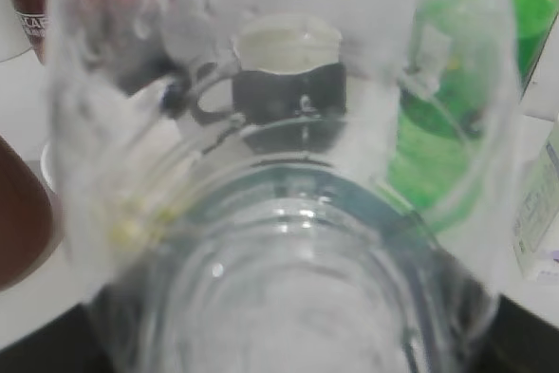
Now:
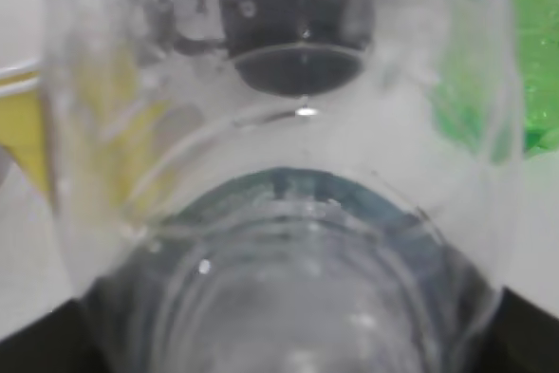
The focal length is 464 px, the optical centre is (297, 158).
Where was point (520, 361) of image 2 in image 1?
on the gripper
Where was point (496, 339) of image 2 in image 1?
on the gripper
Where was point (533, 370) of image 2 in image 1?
on the gripper
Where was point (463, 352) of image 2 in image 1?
on the gripper
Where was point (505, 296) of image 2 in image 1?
on the gripper
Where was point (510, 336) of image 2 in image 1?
on the gripper
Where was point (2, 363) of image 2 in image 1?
on the gripper
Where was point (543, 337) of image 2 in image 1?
on the gripper
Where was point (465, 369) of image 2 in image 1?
on the gripper
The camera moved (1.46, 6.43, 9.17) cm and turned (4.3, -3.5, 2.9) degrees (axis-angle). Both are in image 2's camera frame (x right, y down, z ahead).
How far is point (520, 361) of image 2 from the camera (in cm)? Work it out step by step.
Same point in image 1: it moves with the camera, so can't triangulate
Depth by eye ≈ 6.3 cm
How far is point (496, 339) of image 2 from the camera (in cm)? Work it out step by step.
Same point in image 1: it moves with the camera, so can't triangulate
Depth by eye ≈ 6.9 cm
